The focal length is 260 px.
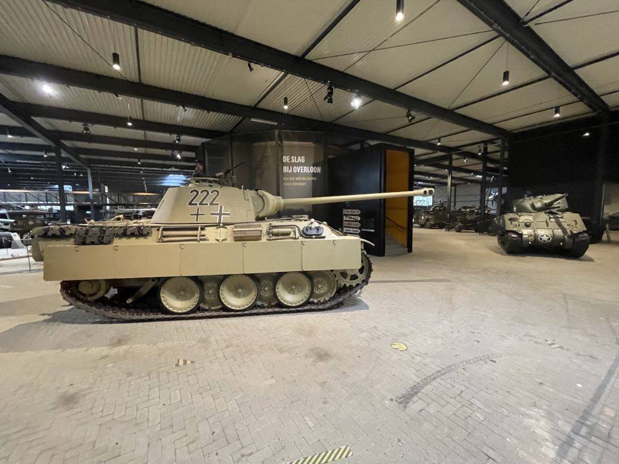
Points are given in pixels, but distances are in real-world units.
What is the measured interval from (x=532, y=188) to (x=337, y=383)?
19254 mm

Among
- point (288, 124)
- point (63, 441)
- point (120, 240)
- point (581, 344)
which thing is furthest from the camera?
point (288, 124)

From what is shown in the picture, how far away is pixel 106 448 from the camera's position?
83.2 inches

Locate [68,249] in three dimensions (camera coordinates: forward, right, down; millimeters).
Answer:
(4344, -3981, 294)

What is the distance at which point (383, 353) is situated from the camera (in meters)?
3.48

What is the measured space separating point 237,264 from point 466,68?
354 inches

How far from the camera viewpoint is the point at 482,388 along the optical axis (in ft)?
9.20

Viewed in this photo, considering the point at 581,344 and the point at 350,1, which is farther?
the point at 350,1

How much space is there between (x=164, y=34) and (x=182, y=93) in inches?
147

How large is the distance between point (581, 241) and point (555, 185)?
26.9 feet

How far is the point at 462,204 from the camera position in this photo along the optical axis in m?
43.1

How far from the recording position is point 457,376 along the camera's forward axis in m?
3.02

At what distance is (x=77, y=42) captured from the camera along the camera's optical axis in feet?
20.1

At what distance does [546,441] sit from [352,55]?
26.8ft

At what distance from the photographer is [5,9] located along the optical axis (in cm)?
509

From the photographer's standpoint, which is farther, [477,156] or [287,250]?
[477,156]

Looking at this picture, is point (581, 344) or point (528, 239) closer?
point (581, 344)

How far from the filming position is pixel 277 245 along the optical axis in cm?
480

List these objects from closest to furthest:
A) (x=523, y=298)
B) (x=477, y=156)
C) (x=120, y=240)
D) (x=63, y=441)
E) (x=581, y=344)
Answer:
1. (x=63, y=441)
2. (x=581, y=344)
3. (x=120, y=240)
4. (x=523, y=298)
5. (x=477, y=156)

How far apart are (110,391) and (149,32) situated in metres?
7.01

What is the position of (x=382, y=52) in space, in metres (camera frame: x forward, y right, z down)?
(7.00, 1.95, -4.78)

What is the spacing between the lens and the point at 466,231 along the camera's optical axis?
69.0 ft

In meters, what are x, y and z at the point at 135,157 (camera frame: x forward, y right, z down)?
(17.91, -11.81, -5.03)
